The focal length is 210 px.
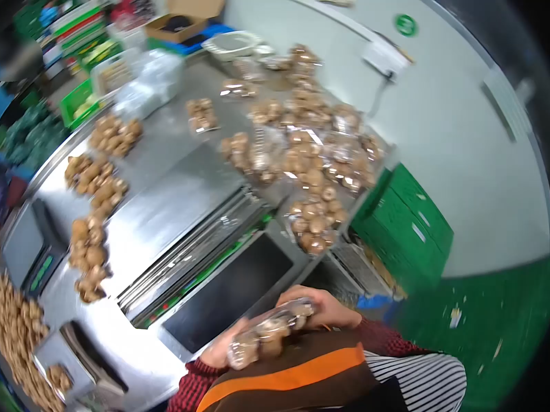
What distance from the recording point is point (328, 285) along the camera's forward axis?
1.477 metres

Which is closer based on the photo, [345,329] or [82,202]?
[345,329]

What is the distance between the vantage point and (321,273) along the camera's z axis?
1.500m

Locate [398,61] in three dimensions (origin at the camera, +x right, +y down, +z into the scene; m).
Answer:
(0.515, -0.563, 0.585)

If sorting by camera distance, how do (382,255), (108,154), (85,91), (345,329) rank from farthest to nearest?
(85,91) > (382,255) > (108,154) > (345,329)

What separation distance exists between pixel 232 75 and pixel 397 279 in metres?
1.388

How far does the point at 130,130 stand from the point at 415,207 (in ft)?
4.445

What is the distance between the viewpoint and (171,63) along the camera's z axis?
597 mm

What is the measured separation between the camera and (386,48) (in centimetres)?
57.7

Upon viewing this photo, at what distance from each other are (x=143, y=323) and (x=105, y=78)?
1807mm

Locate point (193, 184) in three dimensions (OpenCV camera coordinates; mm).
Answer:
(-213, -57, 523)

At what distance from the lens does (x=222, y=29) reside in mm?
910

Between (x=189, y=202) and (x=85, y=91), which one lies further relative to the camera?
(x=85, y=91)

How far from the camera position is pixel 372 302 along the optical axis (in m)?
1.432

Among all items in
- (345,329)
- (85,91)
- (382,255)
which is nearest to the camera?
(345,329)

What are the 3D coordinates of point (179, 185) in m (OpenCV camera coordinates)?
(-0.250, -0.054, 0.513)

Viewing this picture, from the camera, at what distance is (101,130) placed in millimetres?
596

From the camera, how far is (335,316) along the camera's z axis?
0.336 m

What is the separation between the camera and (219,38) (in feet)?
2.715

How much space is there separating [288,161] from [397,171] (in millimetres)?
655

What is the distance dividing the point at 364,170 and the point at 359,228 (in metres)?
0.328

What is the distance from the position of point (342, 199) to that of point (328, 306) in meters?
0.480

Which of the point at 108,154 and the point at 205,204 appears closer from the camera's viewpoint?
the point at 205,204
